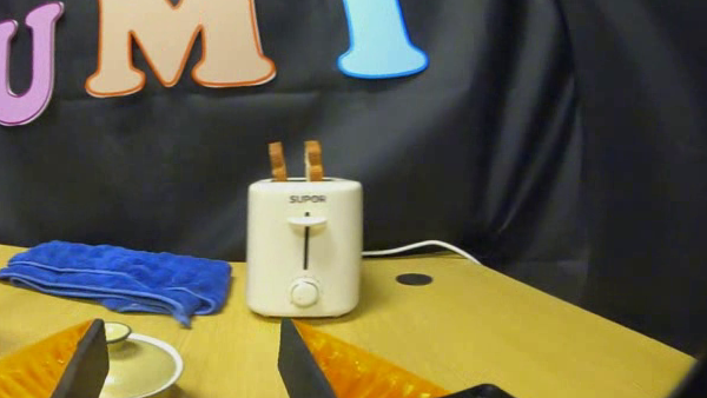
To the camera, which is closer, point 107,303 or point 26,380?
point 26,380

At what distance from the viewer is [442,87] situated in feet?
2.555

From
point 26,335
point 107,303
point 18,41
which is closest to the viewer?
point 26,335

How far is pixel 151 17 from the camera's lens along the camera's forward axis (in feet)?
2.086

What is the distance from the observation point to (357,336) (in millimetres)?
406

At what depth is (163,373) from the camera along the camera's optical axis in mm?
180

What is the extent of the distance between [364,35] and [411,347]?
26.80 inches

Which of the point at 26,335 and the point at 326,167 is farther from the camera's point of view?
the point at 326,167

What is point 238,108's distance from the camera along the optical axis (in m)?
0.725

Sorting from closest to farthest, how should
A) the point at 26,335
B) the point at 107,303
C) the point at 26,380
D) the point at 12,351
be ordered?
the point at 26,380 < the point at 12,351 < the point at 26,335 < the point at 107,303

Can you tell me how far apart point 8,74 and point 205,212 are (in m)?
0.645

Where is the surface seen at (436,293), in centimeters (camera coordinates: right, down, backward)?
(13.5, 15.8, -55.3)

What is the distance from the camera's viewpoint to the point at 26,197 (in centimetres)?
62.9

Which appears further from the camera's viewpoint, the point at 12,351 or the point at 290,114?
the point at 290,114

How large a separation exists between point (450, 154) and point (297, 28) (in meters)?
0.442

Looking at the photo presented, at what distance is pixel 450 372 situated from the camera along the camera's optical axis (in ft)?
1.046

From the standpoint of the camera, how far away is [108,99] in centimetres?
64.8

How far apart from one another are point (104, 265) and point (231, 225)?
1.089 feet

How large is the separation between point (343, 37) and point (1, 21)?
2.931 feet

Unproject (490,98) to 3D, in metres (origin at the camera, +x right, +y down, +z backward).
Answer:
(0.325, -0.232, -0.788)

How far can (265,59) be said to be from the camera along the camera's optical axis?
72.0 centimetres

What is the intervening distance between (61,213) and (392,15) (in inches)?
36.16

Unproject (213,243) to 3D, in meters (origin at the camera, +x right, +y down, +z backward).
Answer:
(-0.289, 0.110, -0.753)
